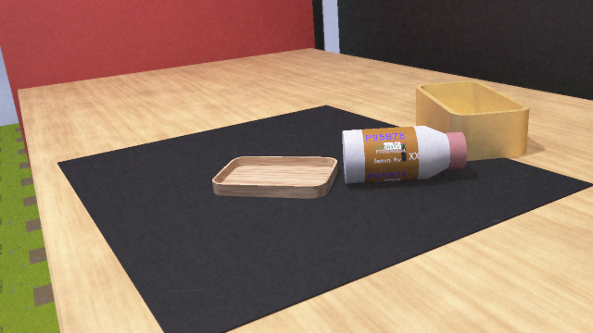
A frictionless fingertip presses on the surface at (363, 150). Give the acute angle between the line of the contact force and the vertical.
approx. 59 deg
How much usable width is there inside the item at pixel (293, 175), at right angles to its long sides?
approx. 67 millimetres
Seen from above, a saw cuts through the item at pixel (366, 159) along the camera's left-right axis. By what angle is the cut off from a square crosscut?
approx. 87 deg
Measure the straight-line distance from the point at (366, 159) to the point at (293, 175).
approx. 76 millimetres
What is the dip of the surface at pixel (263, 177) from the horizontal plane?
approx. 0 deg
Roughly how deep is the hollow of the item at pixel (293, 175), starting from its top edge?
approx. 8 millimetres
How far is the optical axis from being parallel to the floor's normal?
approx. 70 deg
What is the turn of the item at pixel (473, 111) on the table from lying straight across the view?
approx. 86 deg
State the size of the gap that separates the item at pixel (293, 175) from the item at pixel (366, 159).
approx. 6 millimetres
